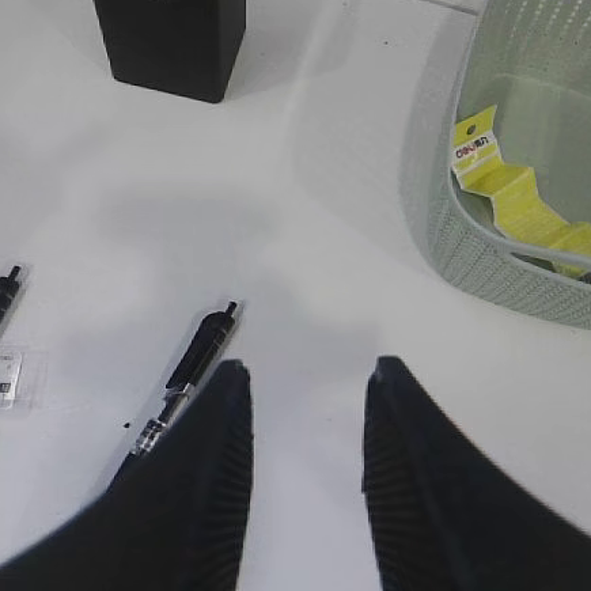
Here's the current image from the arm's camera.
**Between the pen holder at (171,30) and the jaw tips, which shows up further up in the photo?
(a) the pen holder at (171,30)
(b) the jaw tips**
(a)

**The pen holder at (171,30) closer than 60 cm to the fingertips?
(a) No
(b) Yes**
(b)

